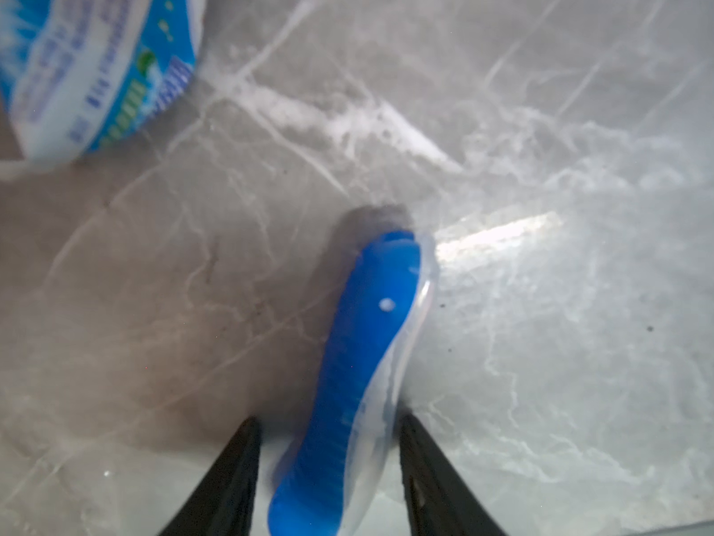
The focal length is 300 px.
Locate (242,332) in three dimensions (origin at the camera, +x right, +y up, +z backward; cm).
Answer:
(-3.2, -1.7, -8.0)

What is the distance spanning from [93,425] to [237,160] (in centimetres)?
9.3

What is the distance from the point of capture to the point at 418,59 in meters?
0.061

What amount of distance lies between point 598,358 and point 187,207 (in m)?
0.117

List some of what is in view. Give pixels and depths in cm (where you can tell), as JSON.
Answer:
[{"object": "blue toothbrush", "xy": [368, 324]}, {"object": "toothpaste tube", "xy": [98, 79], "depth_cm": 4.5}]

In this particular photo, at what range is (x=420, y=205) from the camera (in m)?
0.072

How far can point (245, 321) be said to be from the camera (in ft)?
0.259

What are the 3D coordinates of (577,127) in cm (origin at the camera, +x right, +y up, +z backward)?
(4.7, 2.8, -6.9)

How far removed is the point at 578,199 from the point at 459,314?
0.121ft

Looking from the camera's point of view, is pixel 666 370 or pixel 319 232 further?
pixel 666 370

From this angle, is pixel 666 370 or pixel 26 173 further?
pixel 666 370

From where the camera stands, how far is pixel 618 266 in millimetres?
82

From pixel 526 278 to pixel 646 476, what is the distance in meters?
0.091

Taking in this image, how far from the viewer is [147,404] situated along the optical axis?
0.087 meters

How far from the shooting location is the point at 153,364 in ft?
0.268

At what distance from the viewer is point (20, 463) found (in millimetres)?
92

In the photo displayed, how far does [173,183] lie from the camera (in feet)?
0.211
